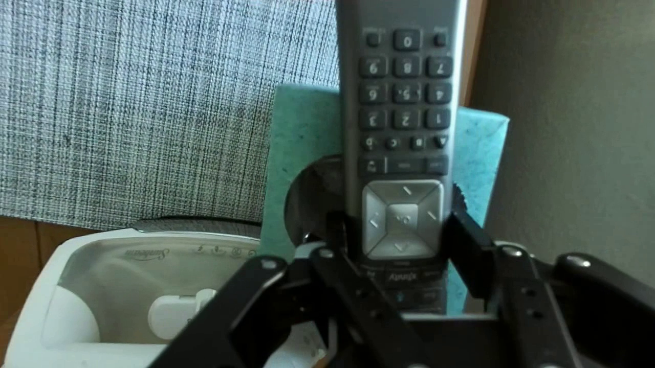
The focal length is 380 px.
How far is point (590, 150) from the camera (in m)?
0.293
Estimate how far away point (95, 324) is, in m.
0.237
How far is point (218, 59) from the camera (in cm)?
28.2
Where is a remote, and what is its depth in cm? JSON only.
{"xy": [401, 35], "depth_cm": 13.4}
